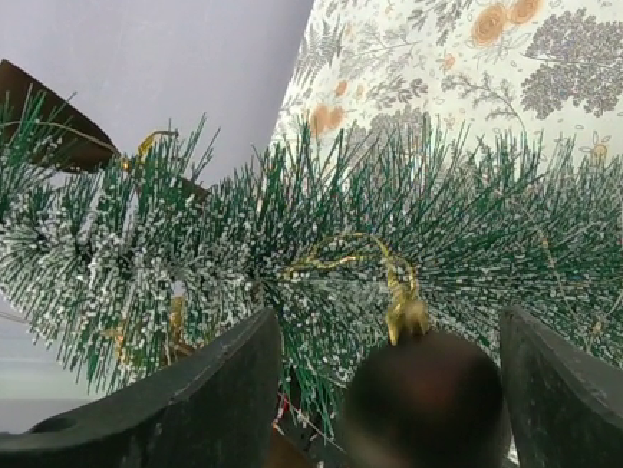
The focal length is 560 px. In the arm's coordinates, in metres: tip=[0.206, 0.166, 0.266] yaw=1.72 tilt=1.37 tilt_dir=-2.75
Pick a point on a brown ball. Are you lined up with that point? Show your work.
Brown ball: pixel (427, 419)
Spot straight below the gripper: (386, 323)
Gap right in the image: about 0.014 m
Gap up in the image: about -0.025 m
Image right, in the arm's axes = (cos(yaw), sin(yaw)) = (cos(1.72), sin(1.72)) = (-0.149, 0.989)
Image up, in the arm's axes = (-sin(yaw), cos(yaw)) = (-0.989, -0.149)
Move = gap right * image right + gap up * image up = 0.014 * (-0.149, 0.989) + (-0.025) * (-0.989, -0.149) = (0.023, 0.018) m
Goal = tip + move = (0.206, 0.166) + (0.023, 0.018) = (0.229, 0.184) m
Distance to move = sqrt(0.023^2 + 0.018^2) = 0.029 m
Lined up (within 0.02 m)? 0.029 >= 0.02, so no
